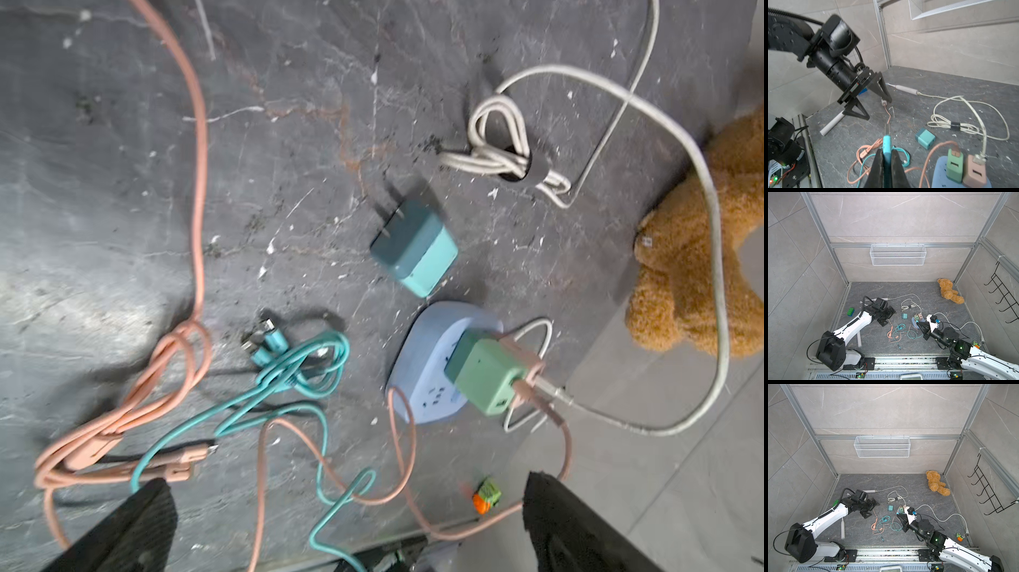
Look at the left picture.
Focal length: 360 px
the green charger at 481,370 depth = 0.260 meters
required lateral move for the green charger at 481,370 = Right
